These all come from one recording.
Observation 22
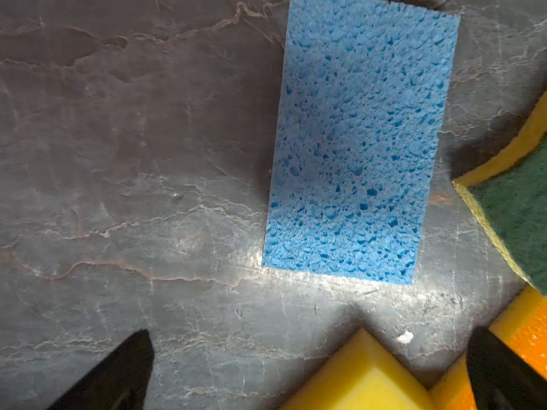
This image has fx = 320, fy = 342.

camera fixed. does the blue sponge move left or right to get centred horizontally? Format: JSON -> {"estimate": "left"}
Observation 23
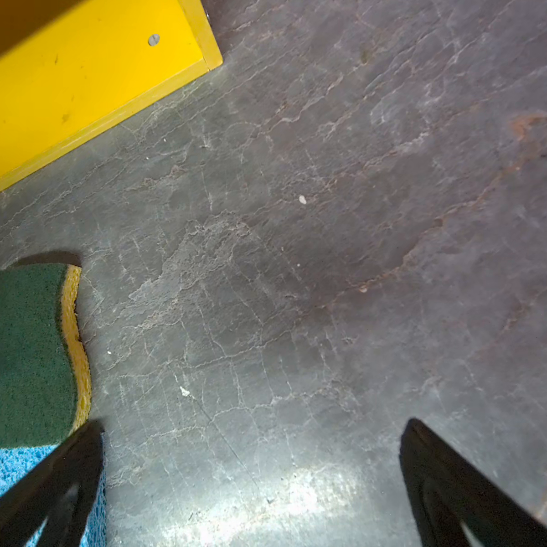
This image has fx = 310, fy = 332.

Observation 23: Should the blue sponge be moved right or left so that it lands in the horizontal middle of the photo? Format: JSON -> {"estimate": "right"}
